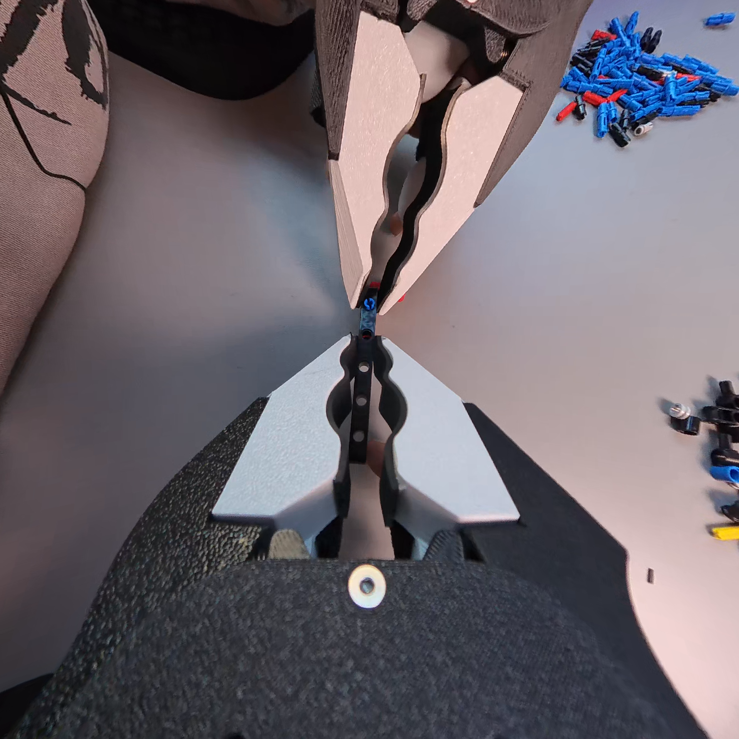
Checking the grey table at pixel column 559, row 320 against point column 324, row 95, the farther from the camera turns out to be the grey table at pixel column 559, row 320.
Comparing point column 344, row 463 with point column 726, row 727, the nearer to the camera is point column 344, row 463.
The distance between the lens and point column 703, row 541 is 14.4 cm.
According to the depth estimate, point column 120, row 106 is 22.1 cm from the camera.
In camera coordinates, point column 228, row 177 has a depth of 20.3 cm.
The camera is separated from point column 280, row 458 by 7.6 cm.
